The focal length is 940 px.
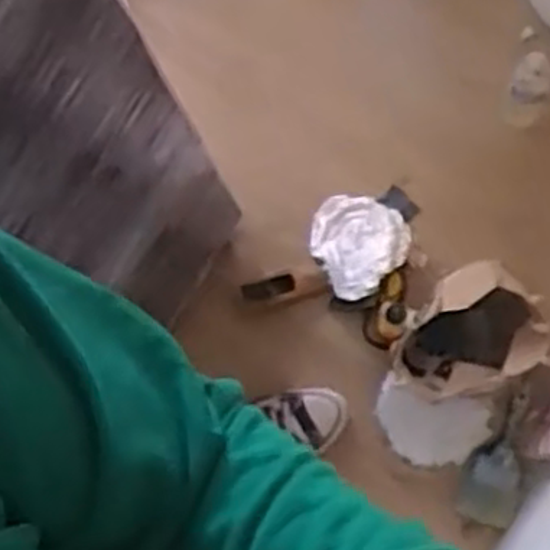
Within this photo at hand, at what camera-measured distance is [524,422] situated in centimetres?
141.3

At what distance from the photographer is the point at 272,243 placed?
4.958ft

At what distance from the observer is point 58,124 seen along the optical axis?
2.771 ft

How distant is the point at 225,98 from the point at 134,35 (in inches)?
29.48

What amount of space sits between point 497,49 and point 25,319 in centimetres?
134.8

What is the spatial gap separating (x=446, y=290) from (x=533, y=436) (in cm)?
26.3

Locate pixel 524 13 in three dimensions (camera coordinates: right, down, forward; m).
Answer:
(0.408, -0.428, 1.504)

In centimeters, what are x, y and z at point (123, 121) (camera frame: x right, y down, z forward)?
(-14.9, -15.2, 95.0)

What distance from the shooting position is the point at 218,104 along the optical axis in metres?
1.60

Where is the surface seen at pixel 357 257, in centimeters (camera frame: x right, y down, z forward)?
(13.0, -2.8, 148.0)

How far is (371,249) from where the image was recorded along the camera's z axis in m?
1.49

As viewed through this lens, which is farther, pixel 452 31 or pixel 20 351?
pixel 452 31

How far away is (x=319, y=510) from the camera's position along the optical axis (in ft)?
1.17

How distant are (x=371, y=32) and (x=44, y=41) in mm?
944

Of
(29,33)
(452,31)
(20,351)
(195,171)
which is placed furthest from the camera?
(452,31)

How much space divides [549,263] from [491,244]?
9.6 centimetres

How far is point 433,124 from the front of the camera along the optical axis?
5.041 ft

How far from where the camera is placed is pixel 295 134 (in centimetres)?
158.4

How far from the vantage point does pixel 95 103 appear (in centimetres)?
87.6

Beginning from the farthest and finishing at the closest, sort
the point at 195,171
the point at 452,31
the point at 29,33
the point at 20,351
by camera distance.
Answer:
the point at 452,31, the point at 195,171, the point at 29,33, the point at 20,351

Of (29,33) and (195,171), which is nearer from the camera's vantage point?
(29,33)

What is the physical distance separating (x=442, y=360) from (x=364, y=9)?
0.62 m
